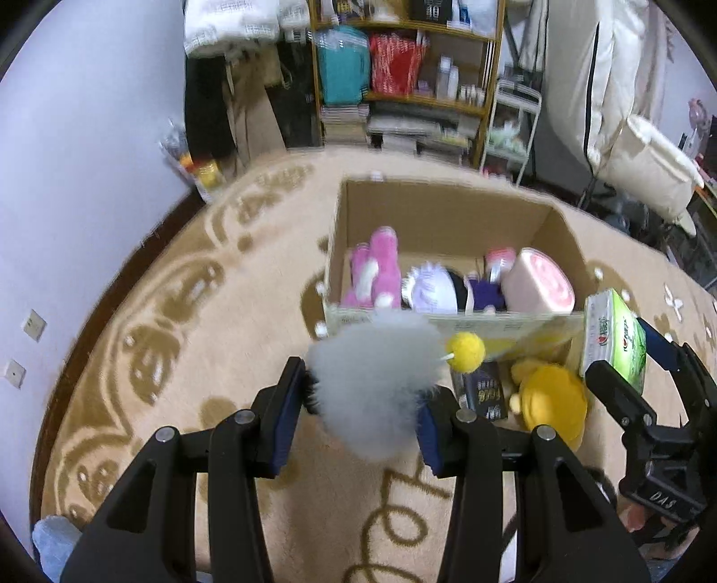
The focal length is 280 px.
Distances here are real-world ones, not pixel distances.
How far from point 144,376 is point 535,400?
42.3cm

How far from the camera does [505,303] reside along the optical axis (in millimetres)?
252

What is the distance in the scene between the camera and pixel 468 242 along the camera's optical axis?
1.012 feet

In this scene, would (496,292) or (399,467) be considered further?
(496,292)

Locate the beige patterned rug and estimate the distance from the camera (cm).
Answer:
[179, 323], 28.8 cm

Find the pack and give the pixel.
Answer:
(614, 341)

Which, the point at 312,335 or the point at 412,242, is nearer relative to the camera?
the point at 312,335

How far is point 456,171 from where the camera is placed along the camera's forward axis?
0.496m

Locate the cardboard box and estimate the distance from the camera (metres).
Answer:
[444,211], 0.273 metres

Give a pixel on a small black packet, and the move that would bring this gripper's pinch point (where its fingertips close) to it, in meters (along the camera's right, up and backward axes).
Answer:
(482, 390), offset (0.118, -0.056, -0.094)

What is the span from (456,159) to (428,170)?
71.9 centimetres

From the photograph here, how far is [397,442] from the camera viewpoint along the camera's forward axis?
86 mm

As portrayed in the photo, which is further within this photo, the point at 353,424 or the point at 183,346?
the point at 183,346

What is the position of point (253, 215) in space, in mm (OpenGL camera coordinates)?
(-163, 125, -413)

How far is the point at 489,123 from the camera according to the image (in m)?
0.835

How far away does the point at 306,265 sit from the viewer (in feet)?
1.089

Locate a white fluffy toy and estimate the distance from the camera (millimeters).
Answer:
[377,372], 84 millimeters

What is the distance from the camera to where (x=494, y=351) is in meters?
0.227

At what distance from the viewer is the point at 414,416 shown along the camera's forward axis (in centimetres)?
8.5

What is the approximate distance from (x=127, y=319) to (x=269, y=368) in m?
0.239

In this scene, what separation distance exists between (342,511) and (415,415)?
0.176 m

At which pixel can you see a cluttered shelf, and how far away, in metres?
(403, 81), 0.807 metres

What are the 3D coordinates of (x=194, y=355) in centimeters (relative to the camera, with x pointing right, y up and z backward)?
(-17.9, -6.9, -26.5)
